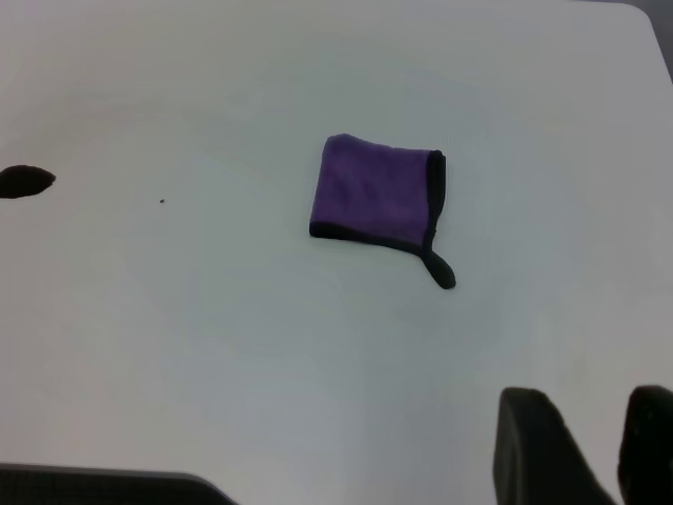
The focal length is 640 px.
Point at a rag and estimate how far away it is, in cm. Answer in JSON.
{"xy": [373, 194], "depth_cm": 58.3}
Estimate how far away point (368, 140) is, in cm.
63.9
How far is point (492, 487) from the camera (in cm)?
45.0
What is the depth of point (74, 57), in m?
0.701
